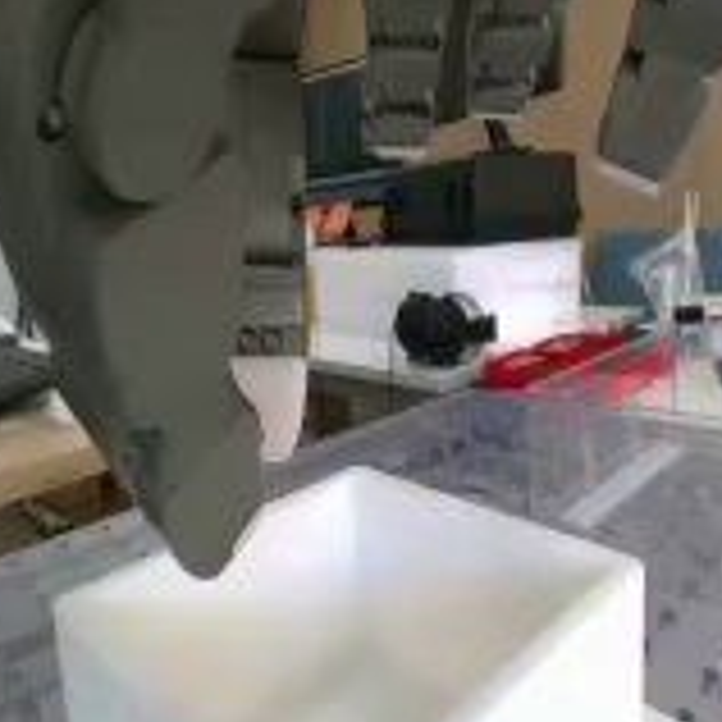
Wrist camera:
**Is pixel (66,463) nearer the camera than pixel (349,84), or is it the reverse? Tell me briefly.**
Of pixel (349,84) and pixel (66,463), the one nearer the lens is pixel (66,463).

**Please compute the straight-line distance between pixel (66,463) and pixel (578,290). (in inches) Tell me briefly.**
The 3D distance between pixel (66,463) and pixel (578,290) comes to 43.4 inches.

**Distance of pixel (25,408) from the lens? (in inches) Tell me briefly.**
From the viewpoint of this photo, pixel (25,408) is 33.7 inches away.

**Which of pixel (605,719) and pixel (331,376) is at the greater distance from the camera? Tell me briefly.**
Given pixel (605,719) and pixel (331,376), the farther one from the lens is pixel (331,376).

